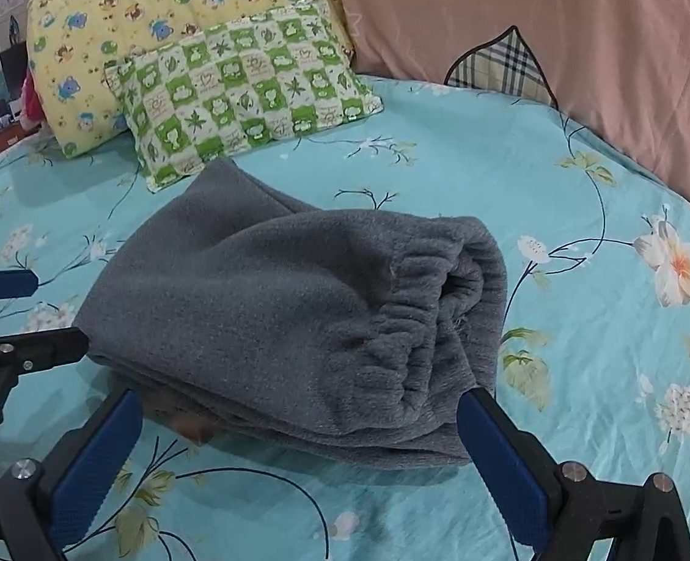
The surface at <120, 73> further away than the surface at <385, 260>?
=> Yep.
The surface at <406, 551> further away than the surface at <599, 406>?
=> Nope.
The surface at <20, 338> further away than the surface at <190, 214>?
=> Nope.
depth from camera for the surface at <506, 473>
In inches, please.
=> Roughly 3.2 in.
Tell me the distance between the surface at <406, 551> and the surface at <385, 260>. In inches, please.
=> Close to 5.6 in.
